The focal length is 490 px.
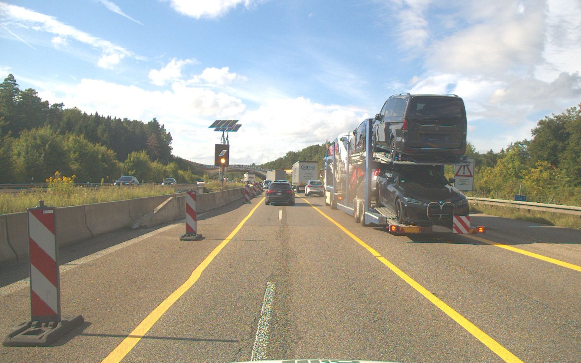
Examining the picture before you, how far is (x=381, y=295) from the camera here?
6.66 meters

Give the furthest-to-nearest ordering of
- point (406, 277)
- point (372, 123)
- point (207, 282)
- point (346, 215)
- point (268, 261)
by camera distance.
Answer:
1. point (346, 215)
2. point (372, 123)
3. point (268, 261)
4. point (406, 277)
5. point (207, 282)

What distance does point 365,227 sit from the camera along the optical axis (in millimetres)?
16647

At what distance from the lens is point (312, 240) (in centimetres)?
1285

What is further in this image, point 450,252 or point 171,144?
point 171,144

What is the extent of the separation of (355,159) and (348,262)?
10662 millimetres

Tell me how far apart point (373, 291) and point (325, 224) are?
1048 cm

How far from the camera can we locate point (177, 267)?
8.57m

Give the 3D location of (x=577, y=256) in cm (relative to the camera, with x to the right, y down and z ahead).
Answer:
(599, 158, 1038)

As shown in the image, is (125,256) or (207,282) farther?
(125,256)

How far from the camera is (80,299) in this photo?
16.1 feet

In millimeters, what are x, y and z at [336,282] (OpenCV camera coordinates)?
(630, 1514, 7448)

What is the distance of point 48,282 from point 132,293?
1874 millimetres

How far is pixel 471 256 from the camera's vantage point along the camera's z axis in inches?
404

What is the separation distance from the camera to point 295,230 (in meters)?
15.2

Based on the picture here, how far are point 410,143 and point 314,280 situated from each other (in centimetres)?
650

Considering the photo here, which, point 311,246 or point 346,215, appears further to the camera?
point 346,215

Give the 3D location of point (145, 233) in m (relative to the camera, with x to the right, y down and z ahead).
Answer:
(-4.17, 1.47, 13.59)

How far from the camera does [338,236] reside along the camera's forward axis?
535 inches

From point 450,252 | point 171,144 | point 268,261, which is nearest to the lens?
point 268,261

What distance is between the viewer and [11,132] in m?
46.0

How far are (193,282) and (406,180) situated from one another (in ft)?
26.3

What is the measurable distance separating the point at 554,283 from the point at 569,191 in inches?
1313
